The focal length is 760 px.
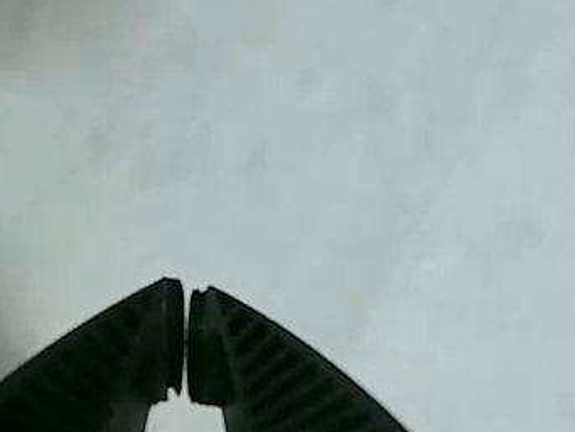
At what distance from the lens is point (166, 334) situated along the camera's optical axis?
0.124 metres

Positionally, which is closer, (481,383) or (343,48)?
(343,48)

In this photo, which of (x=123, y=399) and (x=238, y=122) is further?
(x=238, y=122)

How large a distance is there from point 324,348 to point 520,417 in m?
0.063

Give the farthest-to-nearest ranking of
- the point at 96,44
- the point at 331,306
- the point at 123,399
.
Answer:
the point at 331,306 → the point at 96,44 → the point at 123,399

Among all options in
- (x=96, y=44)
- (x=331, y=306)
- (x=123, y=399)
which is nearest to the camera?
(x=123, y=399)

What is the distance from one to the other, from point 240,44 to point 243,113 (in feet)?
0.054

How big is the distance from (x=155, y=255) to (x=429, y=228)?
7.0 cm

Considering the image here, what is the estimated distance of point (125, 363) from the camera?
0.366ft

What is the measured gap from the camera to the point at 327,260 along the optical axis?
20.0 cm

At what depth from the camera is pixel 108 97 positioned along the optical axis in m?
0.176

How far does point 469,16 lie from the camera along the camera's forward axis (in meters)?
0.181

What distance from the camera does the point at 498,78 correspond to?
18.8 centimetres

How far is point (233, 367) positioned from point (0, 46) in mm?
100

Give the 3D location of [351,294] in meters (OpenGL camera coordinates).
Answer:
(0.017, -0.021, -0.205)

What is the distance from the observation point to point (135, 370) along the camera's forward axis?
112 mm

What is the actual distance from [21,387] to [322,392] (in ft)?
0.135

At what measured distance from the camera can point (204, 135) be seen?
183mm

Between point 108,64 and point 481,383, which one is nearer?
point 108,64

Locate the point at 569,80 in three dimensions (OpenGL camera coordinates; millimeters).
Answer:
(67, 32, -191)

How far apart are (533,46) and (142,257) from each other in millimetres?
107

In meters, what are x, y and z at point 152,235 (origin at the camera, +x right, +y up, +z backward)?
(-0.034, -0.005, -0.191)

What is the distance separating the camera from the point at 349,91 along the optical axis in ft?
0.604
